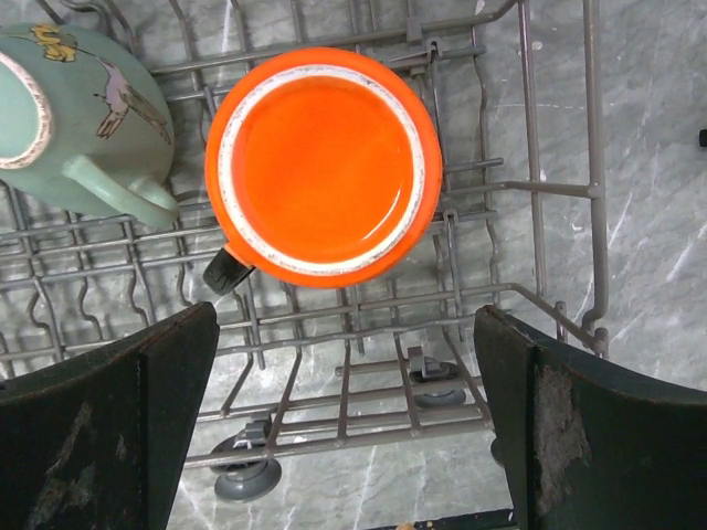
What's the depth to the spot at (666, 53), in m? Roughly 0.225 m.
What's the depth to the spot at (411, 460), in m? Roughly 0.279 m.
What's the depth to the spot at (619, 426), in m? Roughly 0.071 m.
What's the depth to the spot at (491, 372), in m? Roughly 0.133 m.
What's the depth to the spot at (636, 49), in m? Roughly 0.225 m.
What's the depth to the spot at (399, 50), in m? Roughly 0.226 m.
